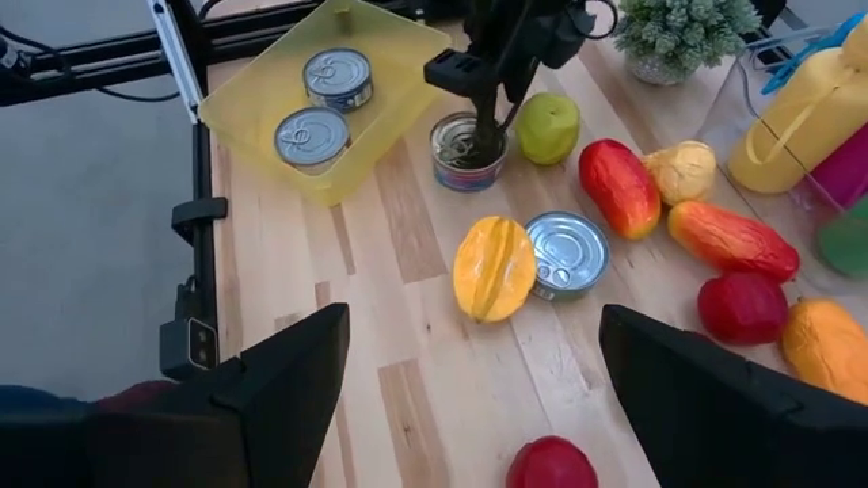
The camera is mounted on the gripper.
With pixel rows counted downward from the top edge, which has the smaller row number, the green apple or the red fruit seen at x=549, y=462? Answer: The green apple.
If the picture were flipped upside down, would the green apple be above the red fruit seen at x=549, y=462? Answer: No.
